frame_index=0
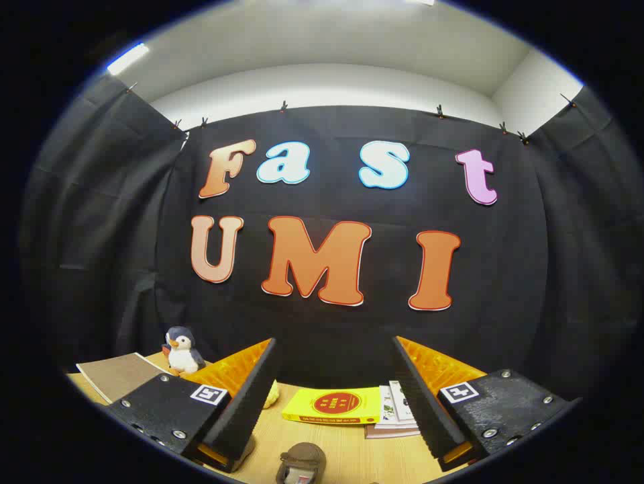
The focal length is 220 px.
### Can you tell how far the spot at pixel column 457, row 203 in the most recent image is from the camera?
About 67.6 centimetres.

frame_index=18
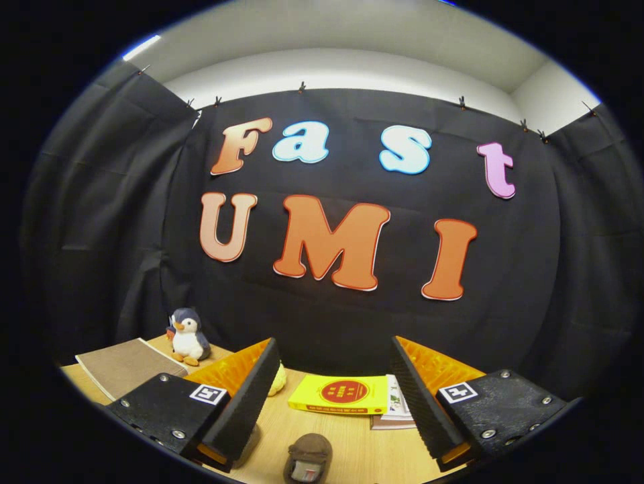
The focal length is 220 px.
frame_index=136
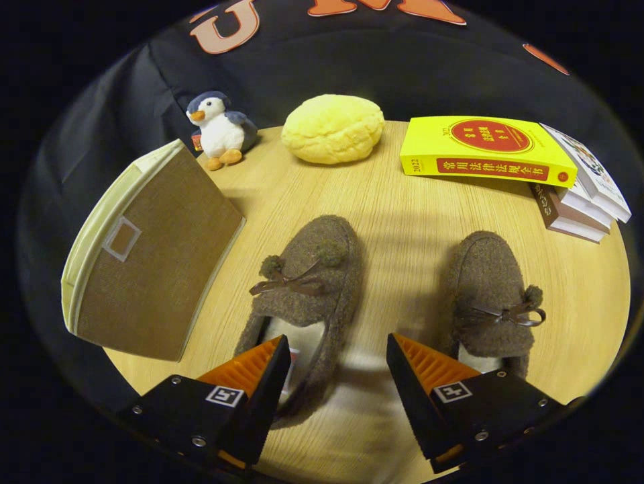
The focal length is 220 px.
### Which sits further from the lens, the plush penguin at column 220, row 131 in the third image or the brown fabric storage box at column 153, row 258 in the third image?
The plush penguin.

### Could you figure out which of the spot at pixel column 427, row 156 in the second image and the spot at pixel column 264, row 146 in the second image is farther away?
The spot at pixel column 264, row 146 in the second image.

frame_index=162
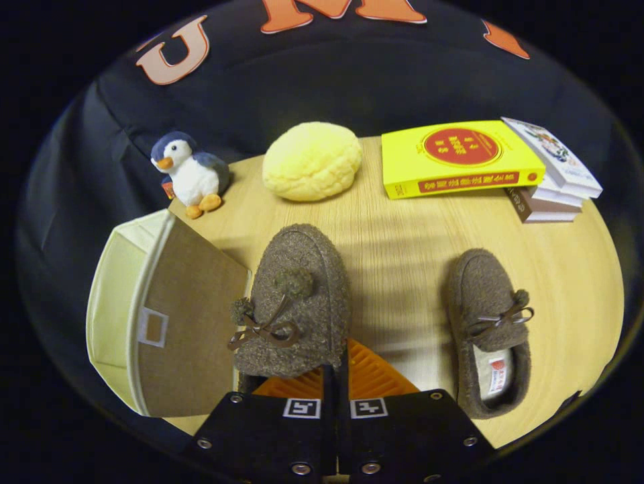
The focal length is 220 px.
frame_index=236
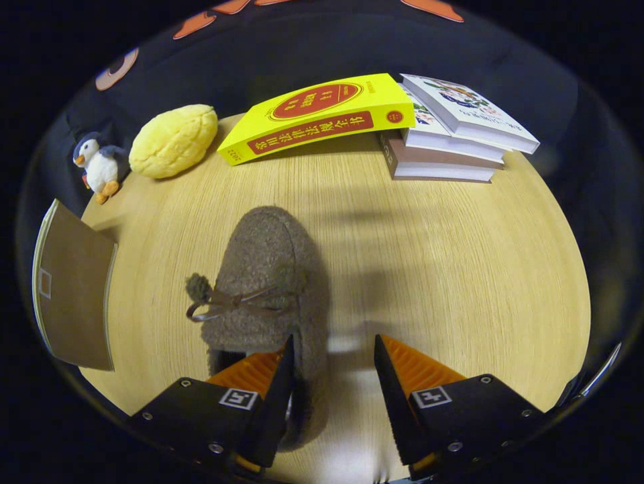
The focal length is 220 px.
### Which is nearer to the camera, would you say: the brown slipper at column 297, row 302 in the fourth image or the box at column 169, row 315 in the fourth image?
The brown slipper.

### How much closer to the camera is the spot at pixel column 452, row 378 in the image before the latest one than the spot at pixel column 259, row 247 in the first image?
64.7 centimetres.

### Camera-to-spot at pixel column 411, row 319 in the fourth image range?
About 23.2 centimetres.

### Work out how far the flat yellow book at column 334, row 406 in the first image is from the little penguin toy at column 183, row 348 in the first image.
About 52.3 centimetres.

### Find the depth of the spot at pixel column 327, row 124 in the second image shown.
About 80.2 centimetres.

